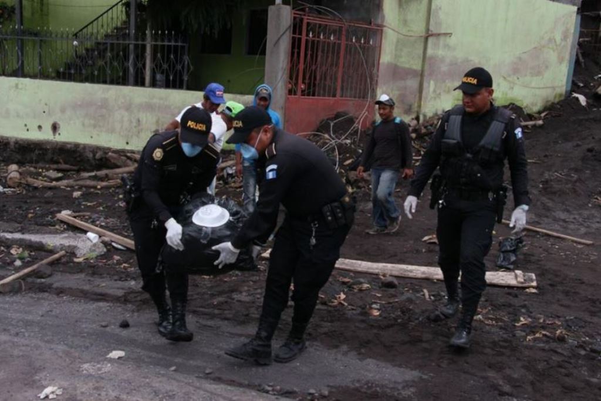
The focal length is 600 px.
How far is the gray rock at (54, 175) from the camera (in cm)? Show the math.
Edge pixels: (43, 174), (63, 176)
True size ≈ 38.5 cm
Size in pixels = sqrt((63 - 43)^2 + (176 - 174)^2) = 20 px
Distance from the camera = focal length * true size / size in pixels = 600 * 38.5 / 20 = 1155.0 cm
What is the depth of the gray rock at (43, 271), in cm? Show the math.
Edge pixels: (33, 275), (50, 266)
True size ≈ 19.3 cm
Size in pixels = sqrt((50 - 33)^2 + (275 - 266)^2) = 19 px
Distance from the camera = focal length * true size / size in pixels = 600 * 19.3 / 19 = 609.5 cm
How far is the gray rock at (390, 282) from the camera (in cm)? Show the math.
Edge pixels: (380, 282), (397, 282)
True size ≈ 16.7 cm
Size in pixels = 397 - 380 = 17 px
Distance from the camera = focal length * true size / size in pixels = 600 * 16.7 / 17 = 589.4 cm
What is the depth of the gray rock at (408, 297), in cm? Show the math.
Edge pixels: (399, 298), (416, 298)
True size ≈ 15.4 cm
Size in pixels = 416 - 399 = 17 px
Distance from the camera = focal length * true size / size in pixels = 600 * 15.4 / 17 = 543.5 cm
